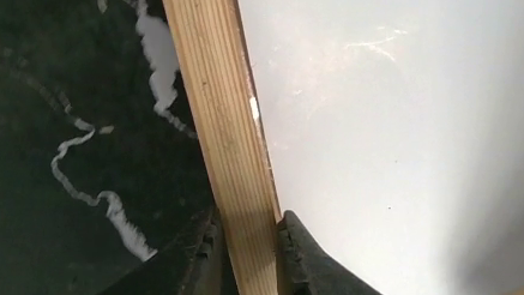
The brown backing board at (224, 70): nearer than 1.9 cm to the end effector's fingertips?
nope
